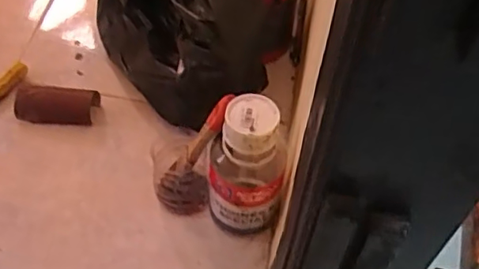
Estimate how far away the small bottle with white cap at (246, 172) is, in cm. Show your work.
Edge pixels: (255, 94), (241, 235)
Actual span ≈ 14.2 cm
Span in pixels = √((255 − 241)² + (235 − 94)²) = 142 px
Focal length ≈ 570 px
Depth = focal length × actual span / span in pixels = 570 × 14.2 / 142 = 57.0 cm
